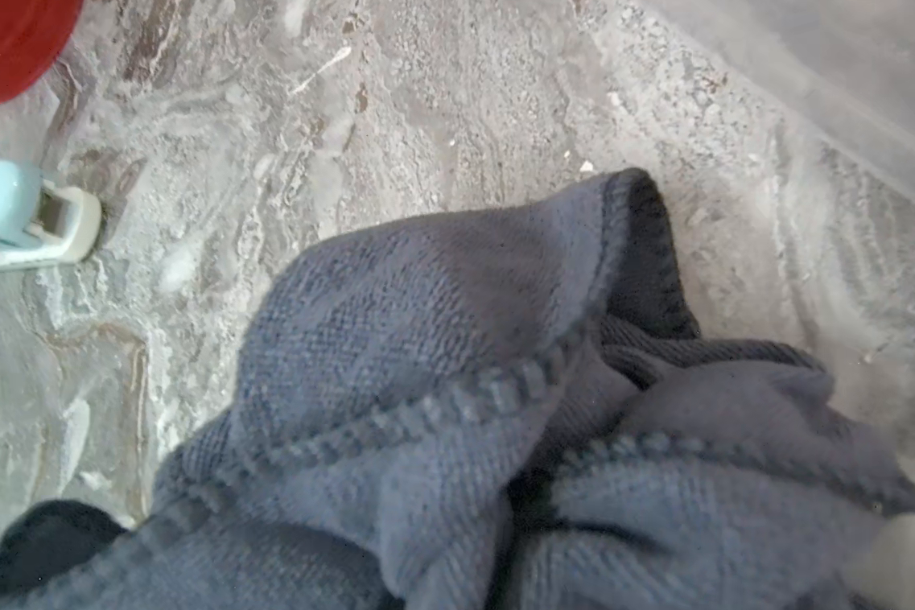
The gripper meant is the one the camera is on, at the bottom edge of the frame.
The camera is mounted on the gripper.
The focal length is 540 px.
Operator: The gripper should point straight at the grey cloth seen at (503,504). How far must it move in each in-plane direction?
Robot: The lateral and vertical move bringing the gripper in line with the grey cloth seen at (503,504) is 0.003 m to the right and 0.030 m up.
